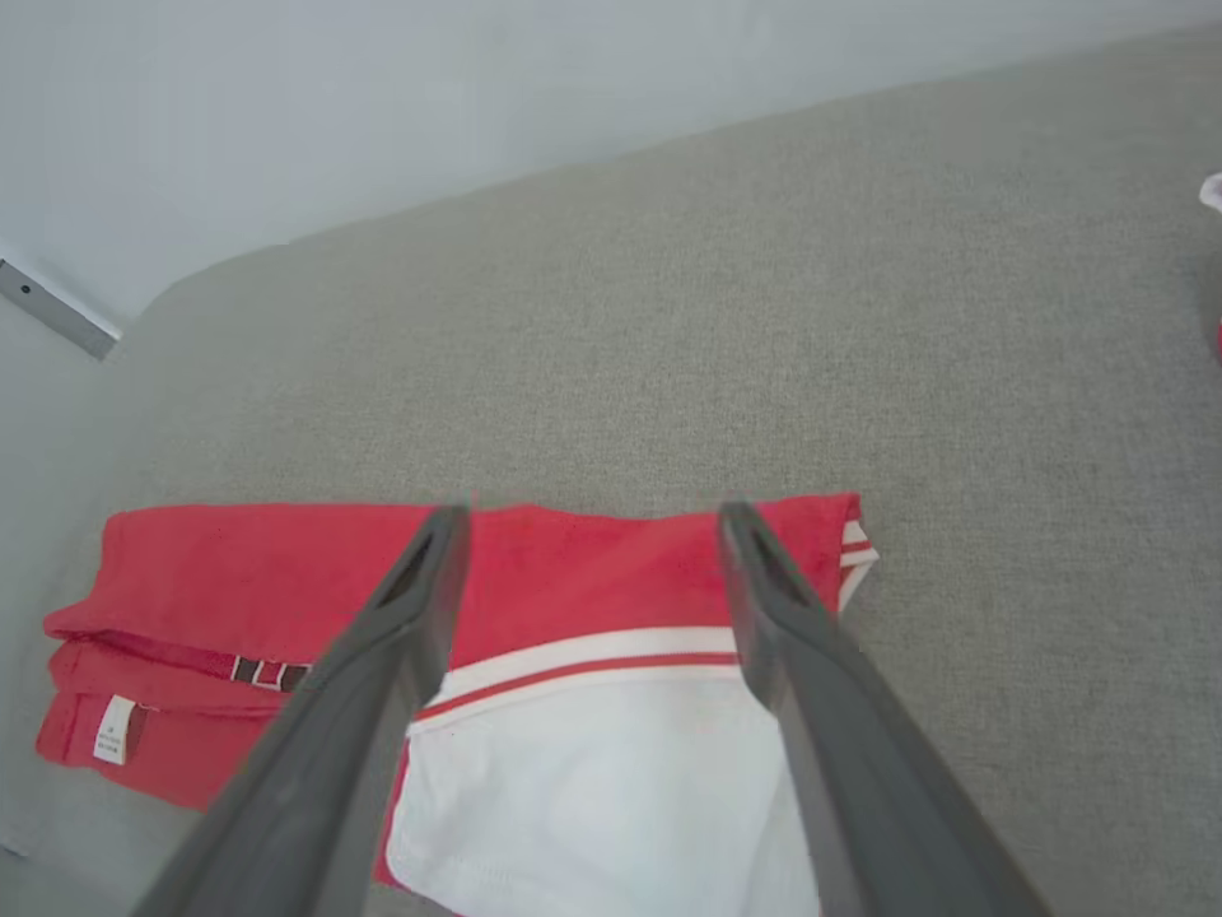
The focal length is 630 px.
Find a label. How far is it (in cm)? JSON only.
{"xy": [113, 724], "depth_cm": 30.9}
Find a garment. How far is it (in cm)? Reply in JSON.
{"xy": [595, 755], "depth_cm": 20.7}
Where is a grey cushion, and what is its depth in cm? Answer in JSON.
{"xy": [877, 294], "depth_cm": 26.4}
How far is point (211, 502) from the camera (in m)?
0.371
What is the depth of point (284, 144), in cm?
64.5
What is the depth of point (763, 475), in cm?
24.2
